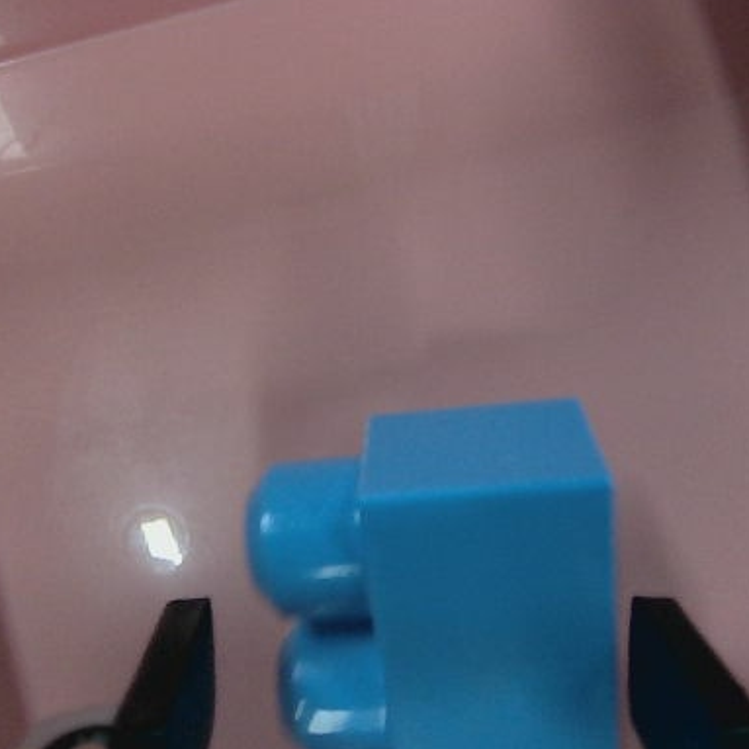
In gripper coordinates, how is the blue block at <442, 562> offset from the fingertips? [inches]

Right: 0.0 inches, up: 0.7 inches, back: 0.6 inches.

